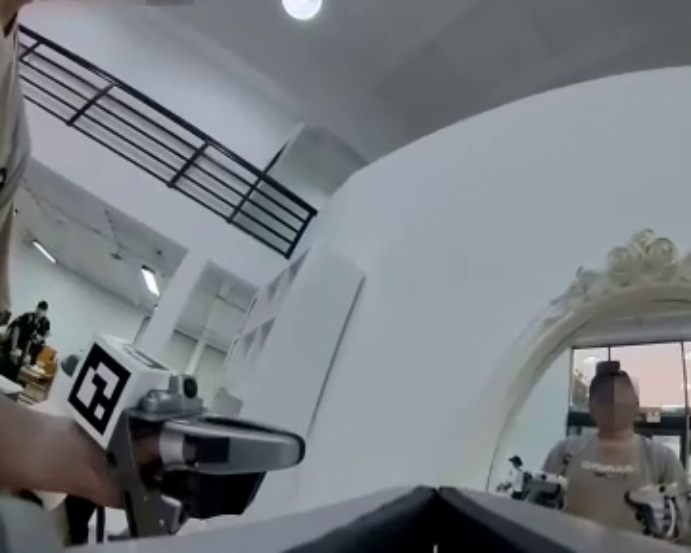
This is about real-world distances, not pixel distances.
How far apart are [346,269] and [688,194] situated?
3.622 ft

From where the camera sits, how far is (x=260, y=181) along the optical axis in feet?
12.534

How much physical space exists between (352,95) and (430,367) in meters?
4.211

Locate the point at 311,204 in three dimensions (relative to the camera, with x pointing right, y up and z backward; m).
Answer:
(-0.465, 0.968, -4.118)

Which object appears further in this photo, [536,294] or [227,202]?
[227,202]

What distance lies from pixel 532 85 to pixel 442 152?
2.612 meters

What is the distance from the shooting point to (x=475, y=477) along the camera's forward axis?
0.345 metres

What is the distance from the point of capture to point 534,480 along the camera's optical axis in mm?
284

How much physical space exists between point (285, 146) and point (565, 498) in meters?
4.560

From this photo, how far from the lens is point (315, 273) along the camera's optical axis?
115.9 cm

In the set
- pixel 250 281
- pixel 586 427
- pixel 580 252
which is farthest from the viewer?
pixel 250 281

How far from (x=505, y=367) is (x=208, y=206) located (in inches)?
141.59

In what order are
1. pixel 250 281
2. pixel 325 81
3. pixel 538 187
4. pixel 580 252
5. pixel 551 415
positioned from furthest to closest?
pixel 325 81
pixel 250 281
pixel 538 187
pixel 580 252
pixel 551 415

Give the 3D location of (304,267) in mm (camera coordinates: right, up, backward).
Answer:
(-155, 33, -1147)

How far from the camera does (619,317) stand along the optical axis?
0.306 meters

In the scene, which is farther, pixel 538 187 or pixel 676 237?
pixel 538 187

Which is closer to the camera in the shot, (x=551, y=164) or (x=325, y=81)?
(x=551, y=164)

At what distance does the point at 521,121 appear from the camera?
0.937m

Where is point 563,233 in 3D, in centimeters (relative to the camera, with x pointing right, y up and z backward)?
(42.9, 11.0, -49.0)

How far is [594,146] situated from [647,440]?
69.6 cm

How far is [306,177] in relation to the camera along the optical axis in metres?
4.198

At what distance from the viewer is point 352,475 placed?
25.27 inches

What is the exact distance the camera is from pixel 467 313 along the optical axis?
60.2 centimetres
